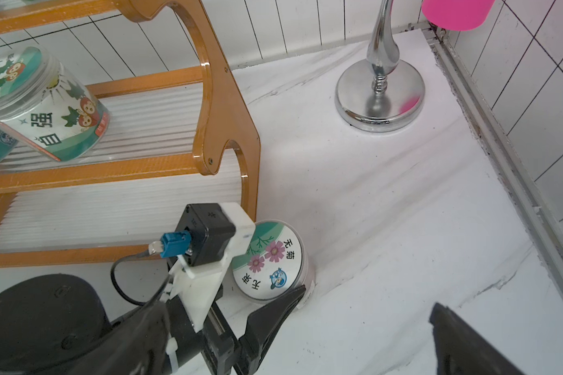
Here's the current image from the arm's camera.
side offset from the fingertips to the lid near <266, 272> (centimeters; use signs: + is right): -3
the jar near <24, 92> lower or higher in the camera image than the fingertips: higher
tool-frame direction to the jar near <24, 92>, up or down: up
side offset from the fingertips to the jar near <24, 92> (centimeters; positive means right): -25
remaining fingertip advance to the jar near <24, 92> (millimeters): 187
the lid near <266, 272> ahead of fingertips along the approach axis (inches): 6
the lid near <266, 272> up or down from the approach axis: down
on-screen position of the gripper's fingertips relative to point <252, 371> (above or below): above
